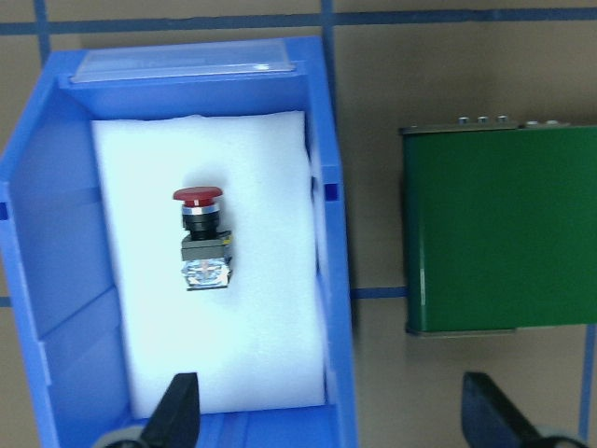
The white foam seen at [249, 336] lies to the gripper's left.
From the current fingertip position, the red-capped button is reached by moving 91 mm to the left, 61 mm up and 167 mm forward.
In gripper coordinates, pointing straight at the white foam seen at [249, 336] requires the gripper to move down.
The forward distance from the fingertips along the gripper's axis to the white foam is 205 mm.
